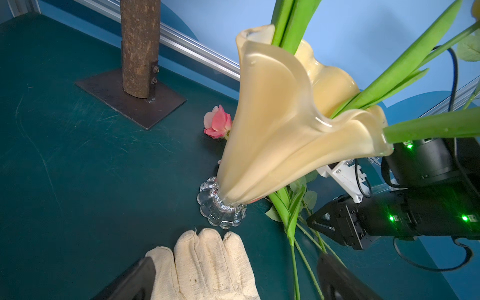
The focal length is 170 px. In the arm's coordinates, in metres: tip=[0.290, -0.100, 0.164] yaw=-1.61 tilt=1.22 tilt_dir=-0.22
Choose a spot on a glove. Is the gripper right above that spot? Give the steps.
Glove: pixel (208, 269)
Where the gripper would land: (182, 285)
Gap right in the picture ≈ 0.028 m
Gap up in the picture ≈ 0.016 m
Picture right, in the arm's axes = (cos(yaw), sin(yaw)) = (cos(-1.61), sin(-1.61)) = (-0.039, -0.999)
Picture up, in the arm's axes = (-sin(yaw), cos(yaw)) = (0.999, -0.039)
Move = gap right * picture right + gap up * picture up = 0.028 * (-0.039, -0.999) + 0.016 * (0.999, -0.039) = (0.015, -0.029) m
New position = tip + move = (0.290, -0.100) + (0.015, -0.029) = (0.305, -0.129) m
Distance to move = sqrt(0.015^2 + (-0.029)^2) = 0.033 m
Lined up (within 0.02 m)? 0.033 >= 0.02, so no
